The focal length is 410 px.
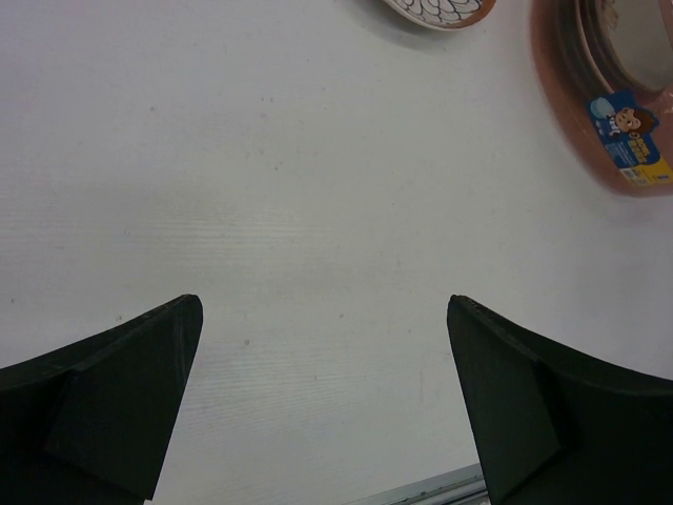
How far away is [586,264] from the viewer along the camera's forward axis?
0.52m

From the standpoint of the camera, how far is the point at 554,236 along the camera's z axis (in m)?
0.50

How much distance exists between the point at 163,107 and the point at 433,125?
256 millimetres

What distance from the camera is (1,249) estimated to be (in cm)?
25.0

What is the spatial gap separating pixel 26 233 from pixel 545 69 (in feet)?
1.84

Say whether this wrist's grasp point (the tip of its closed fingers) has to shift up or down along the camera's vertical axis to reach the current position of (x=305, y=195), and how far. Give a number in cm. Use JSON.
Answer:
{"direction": "up", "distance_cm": 7.0}

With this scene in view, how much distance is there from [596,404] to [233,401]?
286 mm

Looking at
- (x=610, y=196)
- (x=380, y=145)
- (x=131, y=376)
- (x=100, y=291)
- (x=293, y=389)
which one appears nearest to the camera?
(x=131, y=376)

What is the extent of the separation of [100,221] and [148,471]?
8.51 inches

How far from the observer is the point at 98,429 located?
87 millimetres

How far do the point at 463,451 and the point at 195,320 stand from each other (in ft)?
1.18

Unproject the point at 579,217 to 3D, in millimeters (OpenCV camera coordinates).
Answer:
(309, -53, 522)

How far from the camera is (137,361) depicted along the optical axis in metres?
0.10

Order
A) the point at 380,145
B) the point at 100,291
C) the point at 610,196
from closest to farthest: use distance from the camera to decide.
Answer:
the point at 100,291 < the point at 380,145 < the point at 610,196

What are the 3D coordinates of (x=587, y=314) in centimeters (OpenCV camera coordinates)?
(31.5, 7.1, 51.6)

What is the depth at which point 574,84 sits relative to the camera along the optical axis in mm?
483

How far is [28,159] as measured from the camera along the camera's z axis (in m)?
0.26

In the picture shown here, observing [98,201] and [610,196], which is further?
[610,196]

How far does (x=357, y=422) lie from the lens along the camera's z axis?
356 mm

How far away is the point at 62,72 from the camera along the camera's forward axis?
27.1 centimetres

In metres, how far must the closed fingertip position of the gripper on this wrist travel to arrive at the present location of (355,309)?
0.21

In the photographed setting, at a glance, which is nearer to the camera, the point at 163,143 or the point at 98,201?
the point at 98,201

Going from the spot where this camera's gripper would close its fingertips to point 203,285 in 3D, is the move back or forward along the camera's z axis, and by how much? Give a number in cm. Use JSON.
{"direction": "forward", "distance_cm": 15.5}

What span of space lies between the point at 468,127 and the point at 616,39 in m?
0.19

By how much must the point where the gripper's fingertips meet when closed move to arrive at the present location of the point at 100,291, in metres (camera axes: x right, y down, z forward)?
(-0.154, 0.006, 0.124)

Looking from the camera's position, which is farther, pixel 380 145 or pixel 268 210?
pixel 380 145

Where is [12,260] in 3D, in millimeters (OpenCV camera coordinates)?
(-203, 1, 252)
